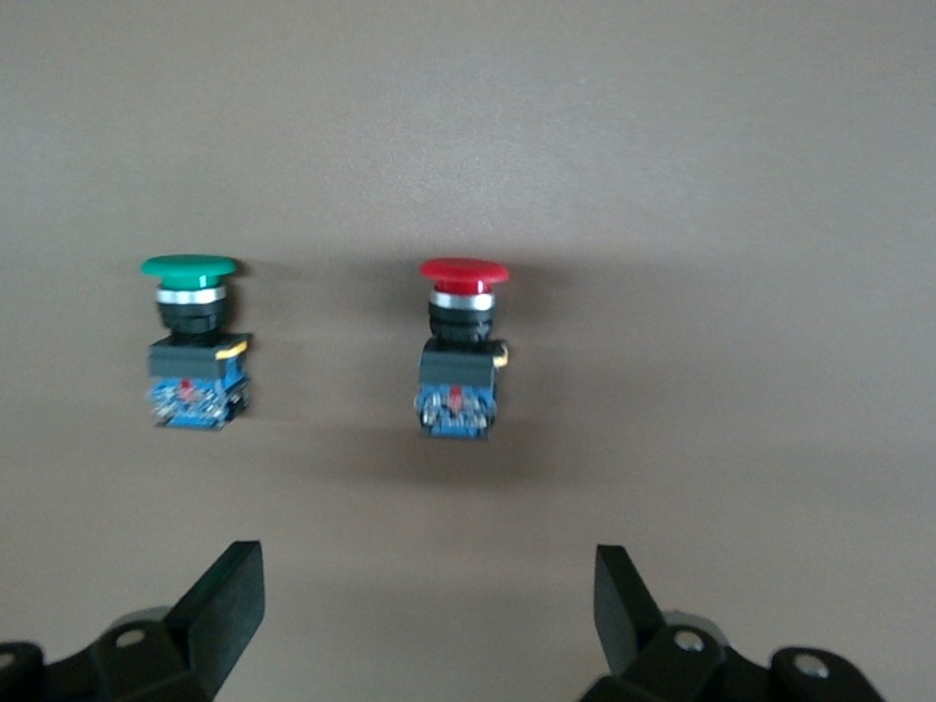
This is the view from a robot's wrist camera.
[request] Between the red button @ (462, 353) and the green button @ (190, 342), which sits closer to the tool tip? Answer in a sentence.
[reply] Closer one's the red button.
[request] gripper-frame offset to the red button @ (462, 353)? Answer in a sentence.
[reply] Move 8 mm right, 49 mm up and 92 mm forward.
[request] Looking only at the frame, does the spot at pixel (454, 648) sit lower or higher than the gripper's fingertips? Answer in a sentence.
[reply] In the frame, the spot at pixel (454, 648) appears lower than the gripper's fingertips.
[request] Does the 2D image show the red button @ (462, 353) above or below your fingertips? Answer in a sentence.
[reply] In the 2D image, the red button @ (462, 353) is above the fingertips.
